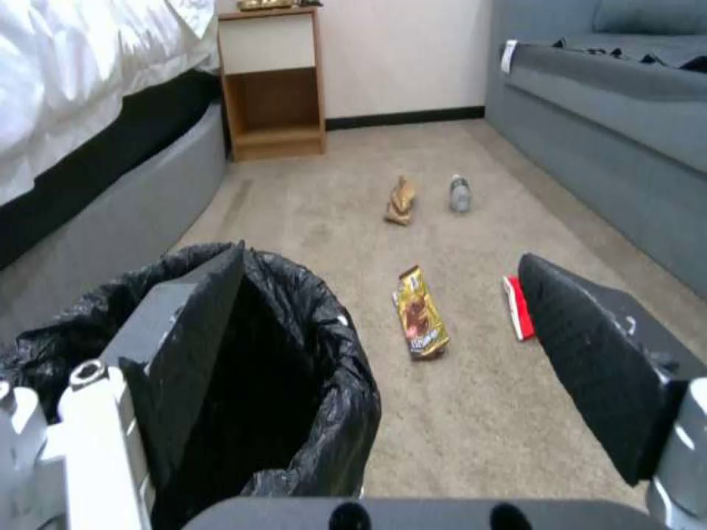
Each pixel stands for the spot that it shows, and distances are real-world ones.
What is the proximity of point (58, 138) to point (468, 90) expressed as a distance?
5.603ft

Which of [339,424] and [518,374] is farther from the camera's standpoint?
[518,374]

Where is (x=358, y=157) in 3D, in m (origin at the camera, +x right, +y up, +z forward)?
(0.012, 0.340, 1.519)

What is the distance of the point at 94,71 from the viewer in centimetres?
67.0

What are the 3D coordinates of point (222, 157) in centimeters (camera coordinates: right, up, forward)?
(-52.0, 31.1, 138.8)

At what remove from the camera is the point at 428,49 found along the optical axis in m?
1.75

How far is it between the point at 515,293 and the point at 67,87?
2.894 ft

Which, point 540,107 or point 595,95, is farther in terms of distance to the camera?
point 540,107

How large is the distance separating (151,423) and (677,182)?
39.18 inches

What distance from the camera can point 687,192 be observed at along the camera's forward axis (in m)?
0.73

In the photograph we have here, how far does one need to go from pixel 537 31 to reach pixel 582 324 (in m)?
1.82

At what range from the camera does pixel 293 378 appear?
348 millimetres

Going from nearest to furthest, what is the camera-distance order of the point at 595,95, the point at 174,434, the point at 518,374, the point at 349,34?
the point at 174,434 → the point at 518,374 → the point at 595,95 → the point at 349,34

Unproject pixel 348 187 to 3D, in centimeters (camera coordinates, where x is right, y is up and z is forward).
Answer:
(-2.4, 20.5, 127.8)

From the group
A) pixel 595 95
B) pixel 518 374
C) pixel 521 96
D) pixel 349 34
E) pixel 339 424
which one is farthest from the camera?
pixel 349 34

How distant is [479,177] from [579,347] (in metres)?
1.27

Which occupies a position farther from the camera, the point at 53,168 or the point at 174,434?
the point at 53,168

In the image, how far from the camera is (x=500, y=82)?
5.241ft

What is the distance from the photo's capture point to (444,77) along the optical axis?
1799 mm

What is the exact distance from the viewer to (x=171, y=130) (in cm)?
109.5

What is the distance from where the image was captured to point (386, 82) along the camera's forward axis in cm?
179.2

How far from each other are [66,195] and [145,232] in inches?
9.26

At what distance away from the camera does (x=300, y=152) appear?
1573mm
